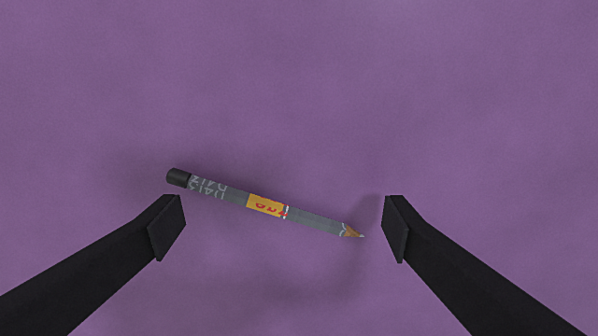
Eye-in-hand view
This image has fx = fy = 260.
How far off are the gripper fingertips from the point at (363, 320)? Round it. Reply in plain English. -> The gap from the gripper tips to the point at (363, 320) is around 11 cm.
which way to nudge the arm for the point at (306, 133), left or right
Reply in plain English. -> With respect to the fingers, the point at (306, 133) is located on the right.
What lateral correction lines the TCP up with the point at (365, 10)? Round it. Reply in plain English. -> The lateral shift required before the jaws line up with the point at (365, 10) is 3 cm to the right.
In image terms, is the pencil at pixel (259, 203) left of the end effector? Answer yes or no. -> yes
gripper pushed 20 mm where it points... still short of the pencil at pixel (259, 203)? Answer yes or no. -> no
